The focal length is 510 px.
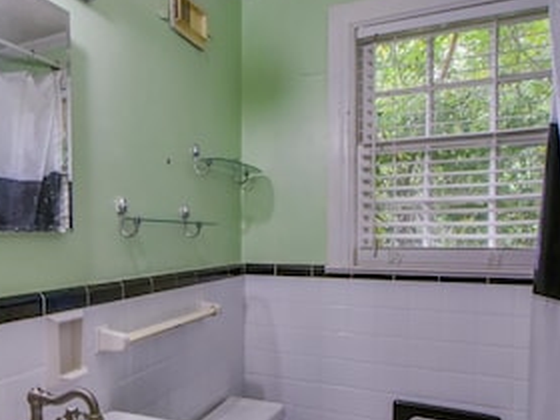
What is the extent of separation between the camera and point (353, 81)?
2.04 meters

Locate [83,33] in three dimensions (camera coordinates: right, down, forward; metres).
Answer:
(-0.47, -0.42, 1.19)

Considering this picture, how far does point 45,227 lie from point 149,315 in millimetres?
463

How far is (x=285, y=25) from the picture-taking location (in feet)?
6.99

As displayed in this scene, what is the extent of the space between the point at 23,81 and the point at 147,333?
65 centimetres

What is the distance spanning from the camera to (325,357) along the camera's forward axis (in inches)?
78.3

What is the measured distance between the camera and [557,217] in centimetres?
160

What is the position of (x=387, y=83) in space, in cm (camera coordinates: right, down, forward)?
(36, -45, 208)

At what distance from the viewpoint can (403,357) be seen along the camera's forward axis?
1.93m

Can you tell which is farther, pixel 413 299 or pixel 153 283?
pixel 413 299

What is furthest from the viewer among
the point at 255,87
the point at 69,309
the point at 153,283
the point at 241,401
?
the point at 255,87

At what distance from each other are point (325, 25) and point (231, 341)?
1.24m

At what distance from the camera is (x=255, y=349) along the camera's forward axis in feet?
6.73

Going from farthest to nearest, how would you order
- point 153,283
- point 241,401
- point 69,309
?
point 241,401 → point 153,283 → point 69,309

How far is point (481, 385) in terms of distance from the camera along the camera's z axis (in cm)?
187

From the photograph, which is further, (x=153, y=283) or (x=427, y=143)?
(x=427, y=143)

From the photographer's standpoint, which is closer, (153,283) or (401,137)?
(153,283)

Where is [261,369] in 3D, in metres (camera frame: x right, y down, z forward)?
(-0.09, 0.65, 2.04)

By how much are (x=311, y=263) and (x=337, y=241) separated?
0.42ft

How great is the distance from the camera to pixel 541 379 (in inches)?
61.8

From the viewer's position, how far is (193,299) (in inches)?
64.5

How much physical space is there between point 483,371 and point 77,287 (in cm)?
141

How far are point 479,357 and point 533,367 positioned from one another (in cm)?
26
